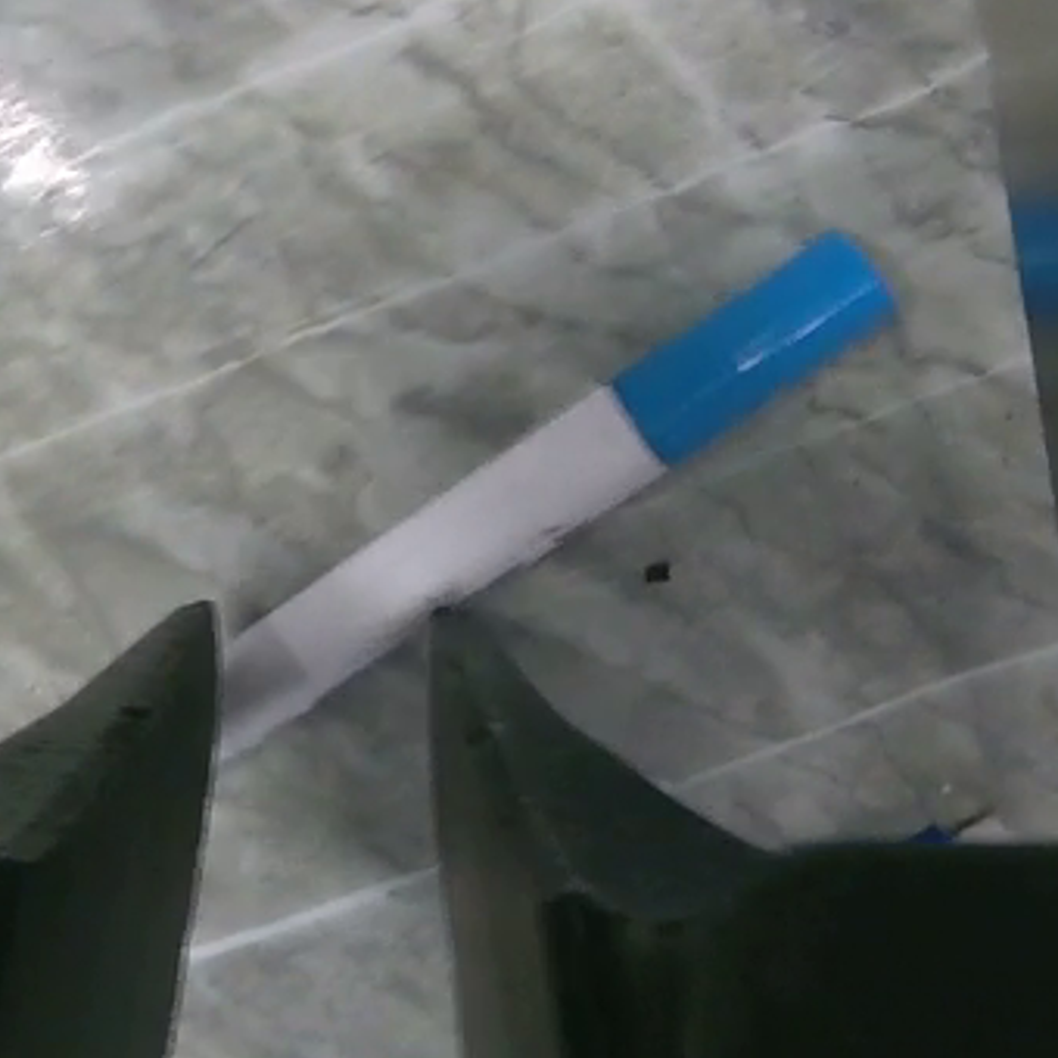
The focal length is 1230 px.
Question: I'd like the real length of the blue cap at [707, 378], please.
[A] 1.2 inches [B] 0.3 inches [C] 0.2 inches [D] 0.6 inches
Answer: [A]

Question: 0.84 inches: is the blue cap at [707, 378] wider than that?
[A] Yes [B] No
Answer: [B]

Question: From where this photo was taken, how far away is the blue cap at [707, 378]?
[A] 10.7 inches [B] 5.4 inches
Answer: [B]

